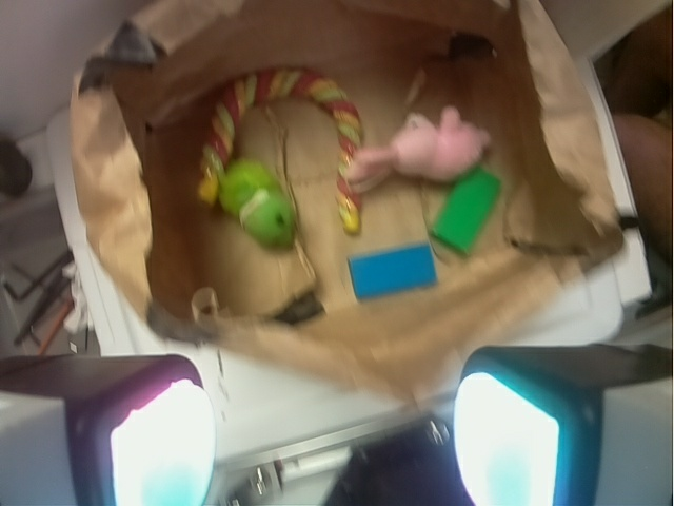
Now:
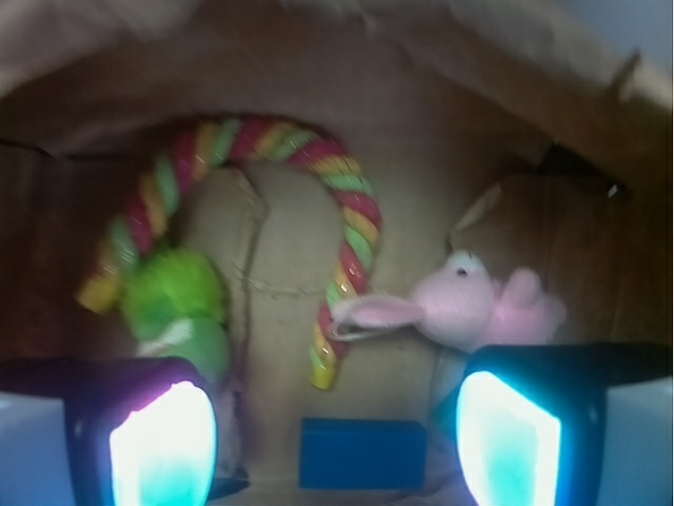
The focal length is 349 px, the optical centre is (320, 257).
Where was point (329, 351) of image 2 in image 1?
[351, 205]
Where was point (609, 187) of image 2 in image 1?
[491, 50]
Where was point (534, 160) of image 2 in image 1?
[445, 50]
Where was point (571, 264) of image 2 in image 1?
[486, 107]
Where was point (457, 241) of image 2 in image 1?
[410, 114]
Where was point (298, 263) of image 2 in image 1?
[315, 158]
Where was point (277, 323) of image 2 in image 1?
[312, 199]
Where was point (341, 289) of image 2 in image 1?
[347, 163]
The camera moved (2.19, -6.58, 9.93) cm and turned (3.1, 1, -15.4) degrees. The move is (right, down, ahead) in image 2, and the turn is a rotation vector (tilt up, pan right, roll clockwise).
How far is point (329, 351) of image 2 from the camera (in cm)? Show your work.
Same point in image 1: (351, 205)
Lens distortion: small
Without the rotation = (351, 205) rotated by (-3.1, -1, 15.4) degrees = (355, 233)
Shift in y = 233 - 351 = -118 px
Pixels from centre = 233 - 257 = -24 px
Depth = (focal length * move down - pixels from centre * move ahead) / shift = (349 * (-6.58) - (-24) * 9.93) / (-118) = (-2296.42 - (-238.32)) / (-118) = -2058.1 / (-118) = 17.4 cm
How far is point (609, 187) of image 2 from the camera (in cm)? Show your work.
Same point in image 1: (491, 50)
Lens distortion: too large to triangulate
Depth by eye: about 15.0 cm
